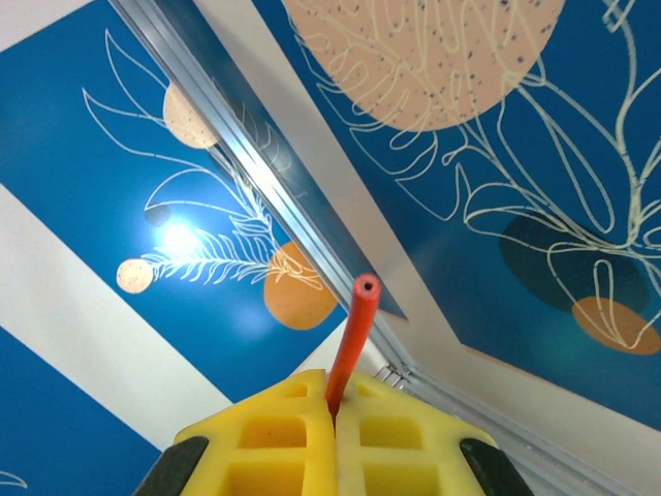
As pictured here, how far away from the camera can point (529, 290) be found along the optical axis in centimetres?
35.9

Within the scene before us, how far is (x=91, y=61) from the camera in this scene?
531mm

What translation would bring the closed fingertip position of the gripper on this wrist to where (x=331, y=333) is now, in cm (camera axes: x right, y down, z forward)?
(0.3, 12.4, 66.0)

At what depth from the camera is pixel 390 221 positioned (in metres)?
0.47

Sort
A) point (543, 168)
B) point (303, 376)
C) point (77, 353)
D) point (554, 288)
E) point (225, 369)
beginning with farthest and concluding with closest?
1. point (225, 369)
2. point (77, 353)
3. point (554, 288)
4. point (543, 168)
5. point (303, 376)

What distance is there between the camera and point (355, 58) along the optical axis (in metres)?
0.32

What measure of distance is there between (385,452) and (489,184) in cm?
28.2

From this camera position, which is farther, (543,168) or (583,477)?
(583,477)

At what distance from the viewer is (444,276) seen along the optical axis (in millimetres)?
460

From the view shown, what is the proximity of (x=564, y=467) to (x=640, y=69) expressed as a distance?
0.50 metres

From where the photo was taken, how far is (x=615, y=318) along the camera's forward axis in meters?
0.30

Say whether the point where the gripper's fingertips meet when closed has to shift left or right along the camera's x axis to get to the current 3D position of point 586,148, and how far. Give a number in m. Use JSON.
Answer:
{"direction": "right", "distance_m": 0.144}

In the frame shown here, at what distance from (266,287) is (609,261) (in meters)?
0.51

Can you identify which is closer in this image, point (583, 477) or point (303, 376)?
point (303, 376)

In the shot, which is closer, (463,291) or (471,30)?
(471,30)

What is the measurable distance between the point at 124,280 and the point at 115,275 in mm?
14

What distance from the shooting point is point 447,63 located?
0.26 meters

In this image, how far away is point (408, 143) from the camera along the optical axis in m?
0.35

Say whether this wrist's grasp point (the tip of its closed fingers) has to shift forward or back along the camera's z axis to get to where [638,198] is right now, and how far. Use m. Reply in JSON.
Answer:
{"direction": "forward", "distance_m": 0.131}

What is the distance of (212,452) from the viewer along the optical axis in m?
0.06

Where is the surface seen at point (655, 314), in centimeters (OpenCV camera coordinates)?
(22.1, 4.5, 27.1)

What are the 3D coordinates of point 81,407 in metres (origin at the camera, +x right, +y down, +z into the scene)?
(-0.353, 0.228, 0.574)

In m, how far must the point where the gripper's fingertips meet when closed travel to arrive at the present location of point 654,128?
0.21

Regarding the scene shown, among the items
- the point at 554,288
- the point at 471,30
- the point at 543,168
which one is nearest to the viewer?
the point at 471,30

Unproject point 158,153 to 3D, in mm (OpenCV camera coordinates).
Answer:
(-244, -136, 581)

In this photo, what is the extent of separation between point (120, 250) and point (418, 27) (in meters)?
0.49

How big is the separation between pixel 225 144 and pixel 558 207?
474 millimetres
